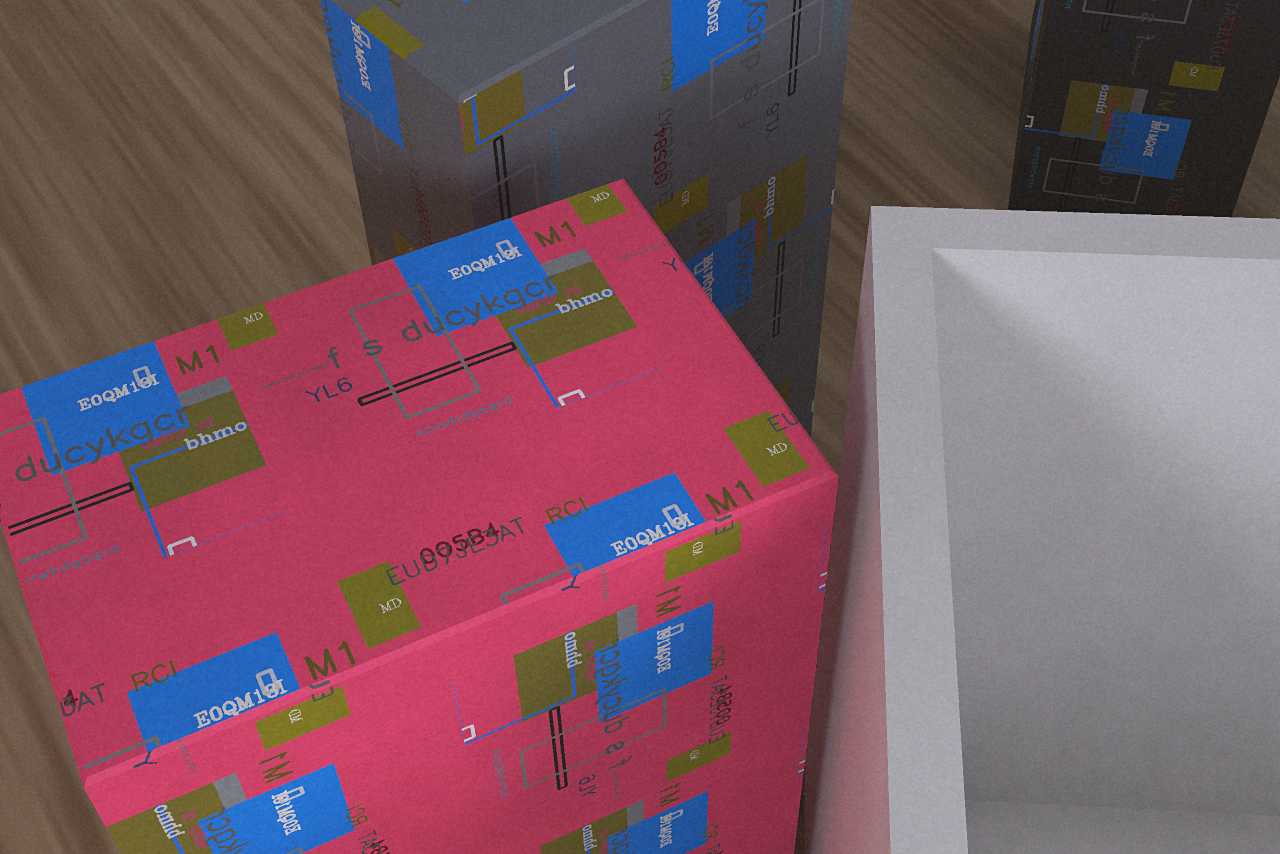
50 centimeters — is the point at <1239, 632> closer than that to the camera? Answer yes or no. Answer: Yes
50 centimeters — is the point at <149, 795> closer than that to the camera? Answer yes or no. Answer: Yes
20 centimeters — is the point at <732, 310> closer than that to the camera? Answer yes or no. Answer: No
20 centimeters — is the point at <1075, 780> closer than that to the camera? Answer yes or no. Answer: No
